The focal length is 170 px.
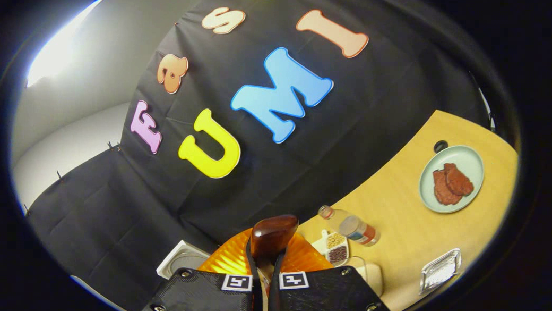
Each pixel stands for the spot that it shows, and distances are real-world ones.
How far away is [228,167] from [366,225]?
63.0 centimetres

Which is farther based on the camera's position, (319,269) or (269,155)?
(269,155)

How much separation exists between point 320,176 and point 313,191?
8.8 cm

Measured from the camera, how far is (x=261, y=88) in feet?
2.098

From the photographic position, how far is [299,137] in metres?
0.673

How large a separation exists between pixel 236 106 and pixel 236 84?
0.108 m

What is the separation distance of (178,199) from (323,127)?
0.883 m

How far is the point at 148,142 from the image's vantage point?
79.7 cm

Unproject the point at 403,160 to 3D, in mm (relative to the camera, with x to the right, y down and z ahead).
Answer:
(448, 21, 480)

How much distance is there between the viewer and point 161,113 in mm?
753

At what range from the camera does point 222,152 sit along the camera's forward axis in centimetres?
76.4

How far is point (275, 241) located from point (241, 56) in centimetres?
75.9

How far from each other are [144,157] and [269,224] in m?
1.083

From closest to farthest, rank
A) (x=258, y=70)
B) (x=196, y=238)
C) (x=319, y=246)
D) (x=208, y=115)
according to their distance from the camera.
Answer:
(x=319, y=246) < (x=258, y=70) < (x=208, y=115) < (x=196, y=238)

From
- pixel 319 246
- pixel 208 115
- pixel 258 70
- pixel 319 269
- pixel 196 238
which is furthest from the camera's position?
pixel 196 238

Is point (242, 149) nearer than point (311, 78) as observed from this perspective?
No

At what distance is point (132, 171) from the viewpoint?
794mm

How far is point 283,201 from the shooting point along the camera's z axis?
77.6 cm

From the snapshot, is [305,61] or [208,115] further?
[208,115]

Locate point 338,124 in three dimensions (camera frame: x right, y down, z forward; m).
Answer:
(0.242, -0.135, 0.617)

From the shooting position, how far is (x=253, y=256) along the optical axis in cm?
9.1

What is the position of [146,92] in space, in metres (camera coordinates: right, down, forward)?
(-0.754, -0.428, 0.730)

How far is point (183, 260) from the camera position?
44.6 cm
